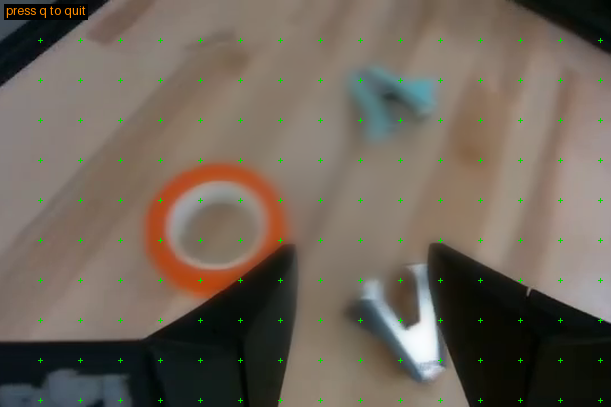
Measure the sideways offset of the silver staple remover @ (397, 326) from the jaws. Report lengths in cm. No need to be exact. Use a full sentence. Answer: The TCP must translate sideways to align with the silver staple remover @ (397, 326), by 2 cm to the right.
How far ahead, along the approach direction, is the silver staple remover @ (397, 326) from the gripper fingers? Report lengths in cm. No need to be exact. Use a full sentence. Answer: Ignoring sideways offset, the silver staple remover @ (397, 326) is ahead of the fingertips along the tool axis by 5 cm.
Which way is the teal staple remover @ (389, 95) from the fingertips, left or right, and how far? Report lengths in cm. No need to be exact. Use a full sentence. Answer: The left/right displacement of the teal staple remover @ (389, 95) relative to the tool tip is 2 cm to the right.
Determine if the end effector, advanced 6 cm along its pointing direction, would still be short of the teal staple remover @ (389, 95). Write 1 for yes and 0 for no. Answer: 1
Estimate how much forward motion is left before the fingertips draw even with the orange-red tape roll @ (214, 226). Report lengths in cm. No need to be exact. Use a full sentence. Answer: Along where the gripper points, the separation between its tips and the orange-red tape roll @ (214, 226) is 8 cm.
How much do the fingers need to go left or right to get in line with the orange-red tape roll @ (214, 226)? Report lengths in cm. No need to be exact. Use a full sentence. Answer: With respect to the gripper tips, the lateral displacement of the orange-red tape roll @ (214, 226) is 7 cm to the left.
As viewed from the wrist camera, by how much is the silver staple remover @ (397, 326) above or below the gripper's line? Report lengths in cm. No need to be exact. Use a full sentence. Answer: In the wrist view, the vertical jog that puts the tool tip in line with the silver staple remover @ (397, 326) is 6 cm down.
